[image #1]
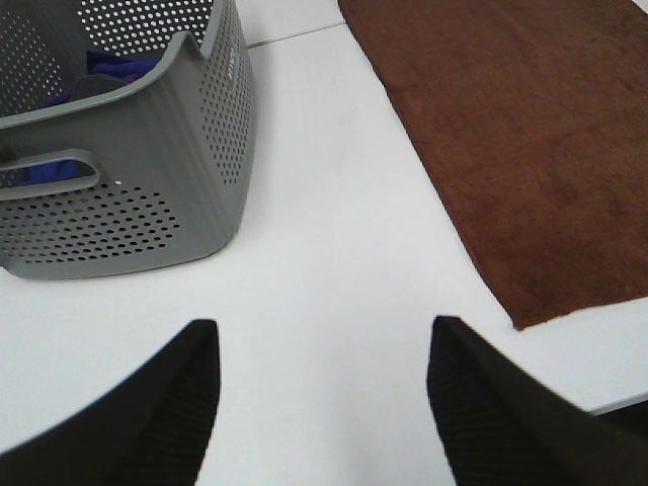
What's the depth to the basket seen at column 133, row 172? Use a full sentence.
The basket seen at column 133, row 172 sits 36.0 centimeters from the camera.
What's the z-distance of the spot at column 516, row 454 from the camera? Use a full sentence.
Along the camera's viewing axis, the spot at column 516, row 454 is 7.5 centimeters out.
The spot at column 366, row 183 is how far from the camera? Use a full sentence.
The spot at column 366, row 183 is at a depth of 49.4 centimeters.
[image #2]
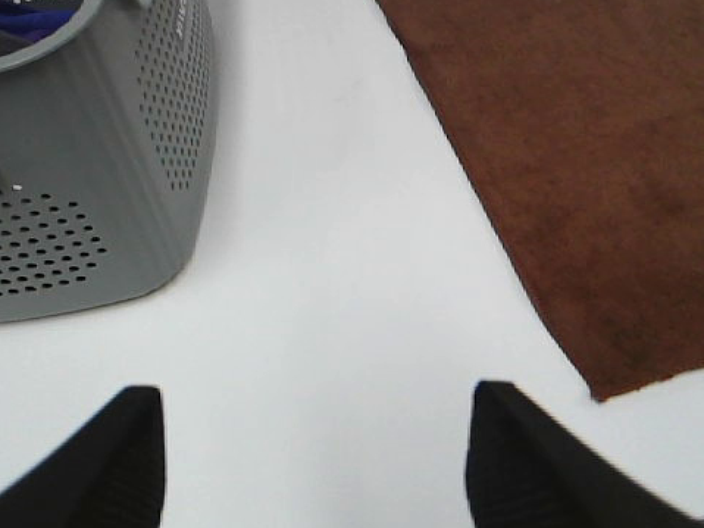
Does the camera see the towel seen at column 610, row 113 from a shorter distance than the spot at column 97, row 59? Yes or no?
no
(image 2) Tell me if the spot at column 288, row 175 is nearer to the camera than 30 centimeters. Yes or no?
no
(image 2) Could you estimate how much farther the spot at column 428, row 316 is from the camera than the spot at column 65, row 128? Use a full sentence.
The additional distance from the camera to the spot at column 428, row 316, beyond the spot at column 65, row 128, is 9.1 centimeters.
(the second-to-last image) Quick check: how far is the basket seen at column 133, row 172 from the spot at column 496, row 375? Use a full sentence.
Taking depth into account, the basket seen at column 133, row 172 and the spot at column 496, row 375 are 32.4 centimeters apart.
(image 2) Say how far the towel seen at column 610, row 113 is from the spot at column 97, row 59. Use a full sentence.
As the crow flies, the towel seen at column 610, row 113 to the spot at column 97, row 59 is 34.7 centimeters.
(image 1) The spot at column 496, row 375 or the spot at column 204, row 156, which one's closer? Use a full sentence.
Measured from the camera, the closer of the spot at column 204, row 156 and the spot at column 496, row 375 is the spot at column 496, row 375.
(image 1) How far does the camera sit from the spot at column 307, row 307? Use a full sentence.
The spot at column 307, row 307 is at a depth of 41.4 centimeters.
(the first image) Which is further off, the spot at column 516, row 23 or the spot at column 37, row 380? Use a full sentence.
Comparing the spot at column 516, row 23 with the spot at column 37, row 380, the object at greater depth is the spot at column 516, row 23.
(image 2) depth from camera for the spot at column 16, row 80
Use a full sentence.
The estimated depth of the spot at column 16, row 80 from the camera is 30.7 centimeters.
